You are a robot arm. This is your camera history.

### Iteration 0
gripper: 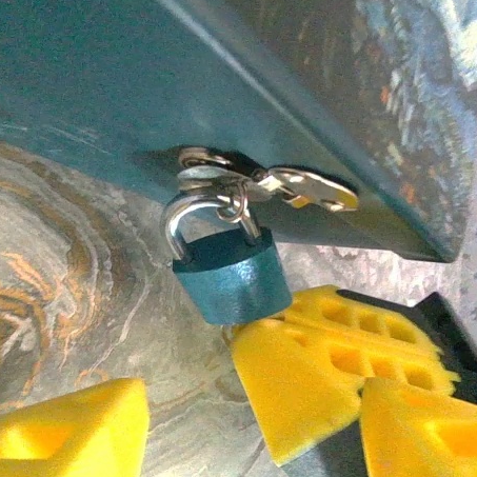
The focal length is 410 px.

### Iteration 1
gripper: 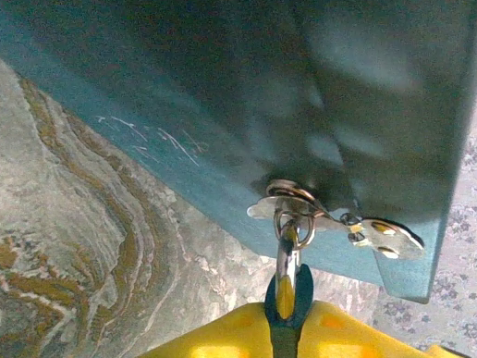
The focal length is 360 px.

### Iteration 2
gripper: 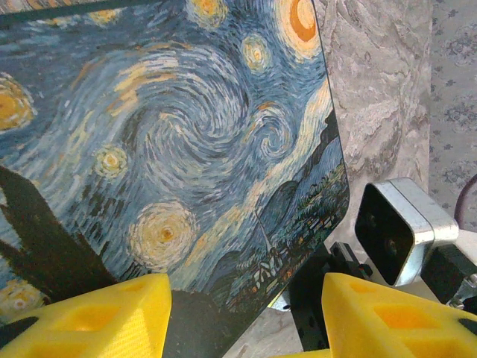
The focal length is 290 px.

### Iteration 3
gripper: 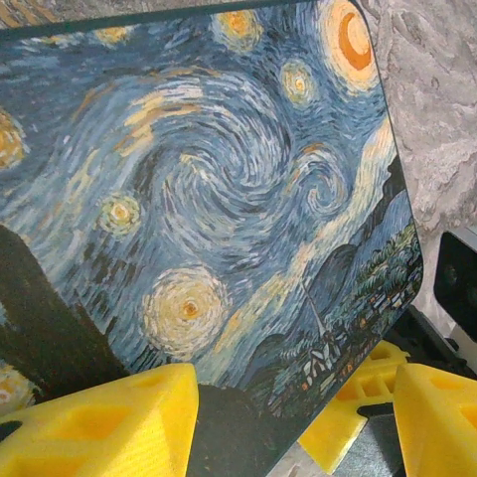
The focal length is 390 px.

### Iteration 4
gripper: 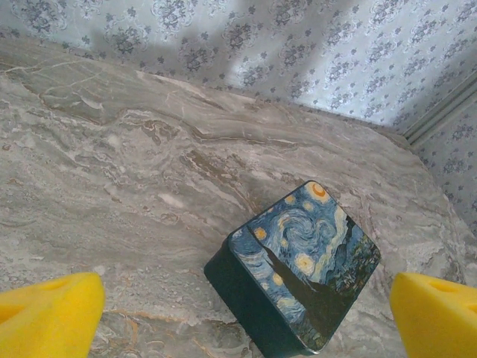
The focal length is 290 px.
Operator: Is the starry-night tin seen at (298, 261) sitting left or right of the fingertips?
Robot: The answer is right.
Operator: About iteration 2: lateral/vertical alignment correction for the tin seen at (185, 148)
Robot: About 19 mm left and 39 mm up.
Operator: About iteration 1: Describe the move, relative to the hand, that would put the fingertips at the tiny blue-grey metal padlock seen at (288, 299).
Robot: Shift 2 mm right, 9 mm up and 1 mm back.
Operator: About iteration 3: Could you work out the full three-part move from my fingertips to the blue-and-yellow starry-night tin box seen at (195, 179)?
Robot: 23 mm left, 44 mm up and 19 mm forward from the fingertips.
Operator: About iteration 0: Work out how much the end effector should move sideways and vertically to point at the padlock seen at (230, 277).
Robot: 4 mm left and 25 mm up, roughly.
